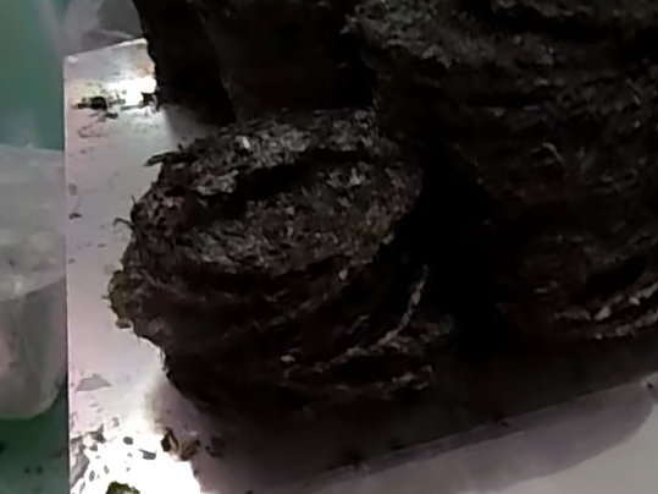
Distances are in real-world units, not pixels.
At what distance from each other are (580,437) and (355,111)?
11.32 inches

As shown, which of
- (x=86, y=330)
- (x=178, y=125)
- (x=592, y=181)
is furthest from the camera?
(x=178, y=125)

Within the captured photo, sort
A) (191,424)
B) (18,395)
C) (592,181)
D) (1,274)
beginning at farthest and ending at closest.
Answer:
(18,395)
(1,274)
(191,424)
(592,181)

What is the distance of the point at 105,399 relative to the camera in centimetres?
60.4

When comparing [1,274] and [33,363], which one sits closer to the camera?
[1,274]

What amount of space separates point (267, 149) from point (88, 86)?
0.690 meters

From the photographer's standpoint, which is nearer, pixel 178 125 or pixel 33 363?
pixel 178 125

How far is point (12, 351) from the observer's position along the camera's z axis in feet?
4.594

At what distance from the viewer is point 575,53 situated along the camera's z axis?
472 mm

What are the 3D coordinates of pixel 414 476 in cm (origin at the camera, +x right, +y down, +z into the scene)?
(6.0, 16.1, 53.8)

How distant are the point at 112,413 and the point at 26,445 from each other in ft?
3.035

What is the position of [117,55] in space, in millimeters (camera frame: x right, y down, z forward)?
(-309, -280, 1106)

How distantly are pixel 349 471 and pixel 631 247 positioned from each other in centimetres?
25.7

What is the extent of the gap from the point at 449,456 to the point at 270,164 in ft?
0.786

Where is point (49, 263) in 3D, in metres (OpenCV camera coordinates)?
(-0.535, 0.032, 1.441)

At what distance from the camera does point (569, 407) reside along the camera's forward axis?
1.799 feet

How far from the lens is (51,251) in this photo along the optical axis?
1.434m

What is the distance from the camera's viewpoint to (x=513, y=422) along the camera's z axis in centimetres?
54.4

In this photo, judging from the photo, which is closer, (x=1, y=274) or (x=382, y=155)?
(x=382, y=155)

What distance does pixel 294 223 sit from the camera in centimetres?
48.8

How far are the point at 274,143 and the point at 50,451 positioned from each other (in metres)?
1.068

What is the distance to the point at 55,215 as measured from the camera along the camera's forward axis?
1367 millimetres

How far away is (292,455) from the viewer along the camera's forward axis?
1.806 feet
